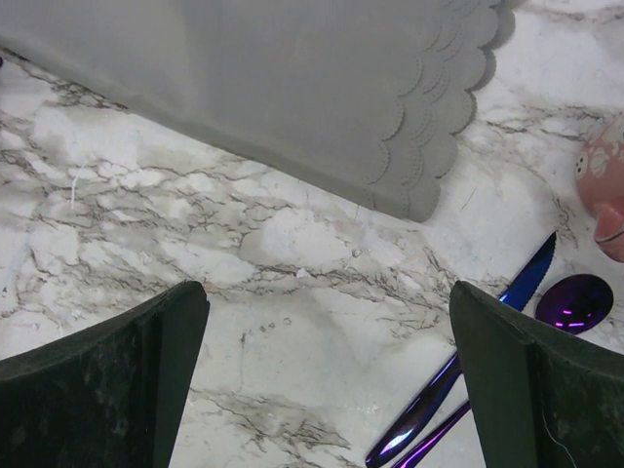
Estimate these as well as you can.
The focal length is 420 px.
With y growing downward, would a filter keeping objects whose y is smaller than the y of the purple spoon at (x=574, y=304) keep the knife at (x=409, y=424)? No
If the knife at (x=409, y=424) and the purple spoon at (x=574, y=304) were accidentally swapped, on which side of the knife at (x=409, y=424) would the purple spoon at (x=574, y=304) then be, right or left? Left
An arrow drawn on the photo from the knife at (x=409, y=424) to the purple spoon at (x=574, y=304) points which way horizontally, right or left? Right
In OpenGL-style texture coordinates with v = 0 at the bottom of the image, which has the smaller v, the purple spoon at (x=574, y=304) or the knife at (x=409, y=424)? The knife
